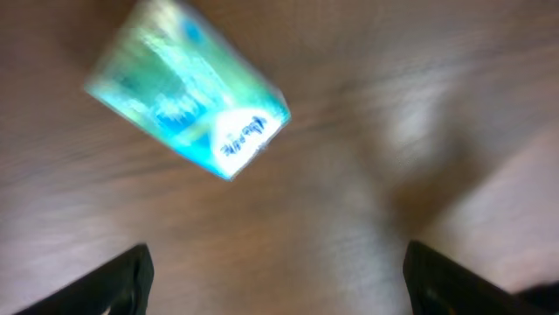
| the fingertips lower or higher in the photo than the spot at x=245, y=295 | higher |
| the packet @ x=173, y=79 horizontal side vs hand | left |
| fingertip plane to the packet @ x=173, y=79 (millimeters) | 43 |
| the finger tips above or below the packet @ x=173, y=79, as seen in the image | below |
